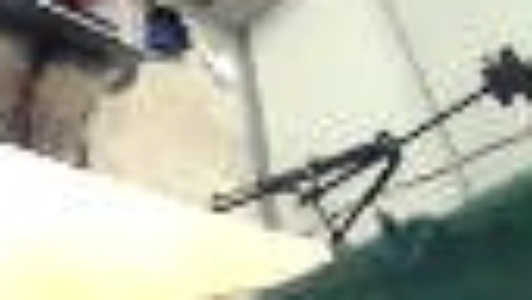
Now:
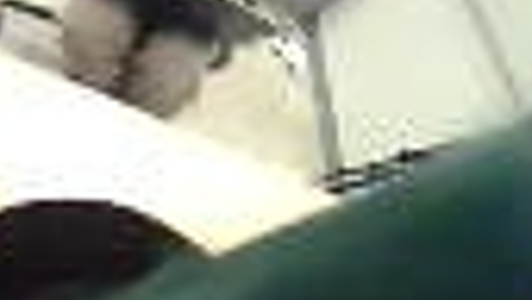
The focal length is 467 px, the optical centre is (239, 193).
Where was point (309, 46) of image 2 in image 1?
[240, 53]
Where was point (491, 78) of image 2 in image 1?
[405, 79]
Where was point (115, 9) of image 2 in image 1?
[11, 42]
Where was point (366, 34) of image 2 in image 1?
[290, 40]
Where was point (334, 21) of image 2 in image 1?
[263, 29]
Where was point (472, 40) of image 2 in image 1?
[391, 46]
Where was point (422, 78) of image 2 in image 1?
[344, 85]
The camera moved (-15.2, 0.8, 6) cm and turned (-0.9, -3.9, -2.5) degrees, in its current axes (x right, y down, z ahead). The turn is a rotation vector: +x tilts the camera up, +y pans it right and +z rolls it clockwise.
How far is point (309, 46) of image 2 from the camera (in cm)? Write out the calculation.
Same point in image 1: (240, 53)
Lens distortion: small
With the camera's turn undone = (240, 53) rotated by (0.9, 3.9, 2.5) degrees = (278, 45)
Disparity in x = 278 - 309 = -31 px
Pixels from centre = 278 - 239 = 39 px
Depth = (focal length * move right - pixels from centre * move ahead) / disparity = (467 * (-15.2) - 39 * 6) / (-31) = (-7098.4 - 234) / (-31) = -7332.4 / (-31) = 236.5 cm
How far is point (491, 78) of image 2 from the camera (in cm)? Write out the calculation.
Same point in image 1: (405, 79)
Lens distortion: too large to triangulate
Estimated depth ~ 153.5 cm
